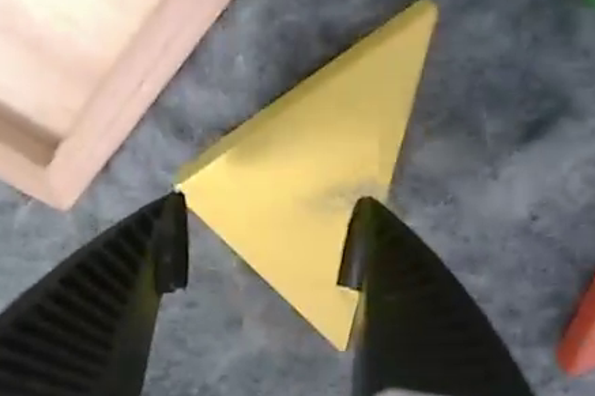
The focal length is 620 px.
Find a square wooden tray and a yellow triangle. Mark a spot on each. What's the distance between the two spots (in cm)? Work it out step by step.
Square wooden tray: at (10, 3), depth ≈ 13.0 cm
Yellow triangle: at (282, 180), depth ≈ 14.1 cm
Offset across the image ≈ 7.0 cm
Depth offset = 14.1 - 13.0 = 1.1 cm
Total distance = √(offset across the image² + depth offset²) = √(7.0² + 1.1²) = 7.1 cm
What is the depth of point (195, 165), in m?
0.145
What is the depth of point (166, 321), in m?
0.177
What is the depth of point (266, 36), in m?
0.132
